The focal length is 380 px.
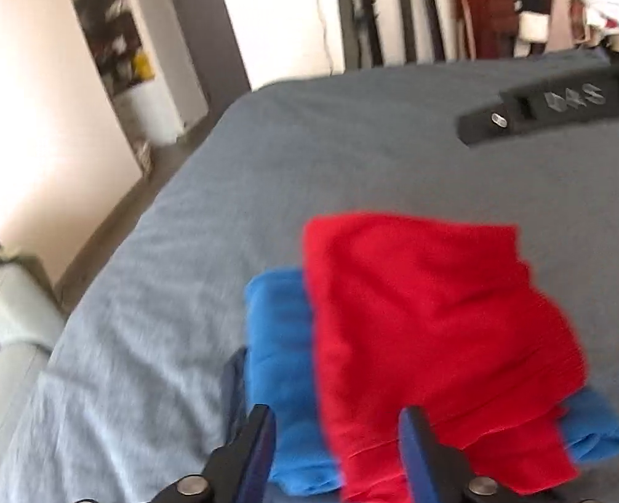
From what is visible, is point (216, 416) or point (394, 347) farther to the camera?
point (216, 416)

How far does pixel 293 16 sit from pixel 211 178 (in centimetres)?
125.4

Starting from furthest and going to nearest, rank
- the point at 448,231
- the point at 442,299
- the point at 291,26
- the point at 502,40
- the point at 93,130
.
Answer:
1. the point at 93,130
2. the point at 291,26
3. the point at 502,40
4. the point at 448,231
5. the point at 442,299

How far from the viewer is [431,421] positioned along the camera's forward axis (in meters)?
0.157

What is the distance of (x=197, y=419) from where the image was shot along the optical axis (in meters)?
0.332

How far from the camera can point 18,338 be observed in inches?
26.27

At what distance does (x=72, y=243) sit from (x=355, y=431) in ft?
6.973

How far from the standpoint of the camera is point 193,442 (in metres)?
0.310

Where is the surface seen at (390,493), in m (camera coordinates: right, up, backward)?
(0.035, -0.105, -0.139)

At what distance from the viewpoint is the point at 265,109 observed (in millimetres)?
1109

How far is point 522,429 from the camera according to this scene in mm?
157

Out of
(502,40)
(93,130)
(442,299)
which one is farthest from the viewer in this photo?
(93,130)

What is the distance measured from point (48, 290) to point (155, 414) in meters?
0.716

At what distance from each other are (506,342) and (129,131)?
3.670 meters

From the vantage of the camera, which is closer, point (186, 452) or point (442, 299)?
point (442, 299)

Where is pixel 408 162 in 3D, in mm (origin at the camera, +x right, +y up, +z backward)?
(168, 157, -631)

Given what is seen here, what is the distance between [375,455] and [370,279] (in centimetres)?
10.8

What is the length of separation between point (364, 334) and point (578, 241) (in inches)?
14.75

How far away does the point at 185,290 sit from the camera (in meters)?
0.496

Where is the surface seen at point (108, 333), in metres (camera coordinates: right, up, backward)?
(-0.275, -0.100, -0.456)

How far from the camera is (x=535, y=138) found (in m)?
0.633

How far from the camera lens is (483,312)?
19.3cm

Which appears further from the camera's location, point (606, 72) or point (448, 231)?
point (448, 231)
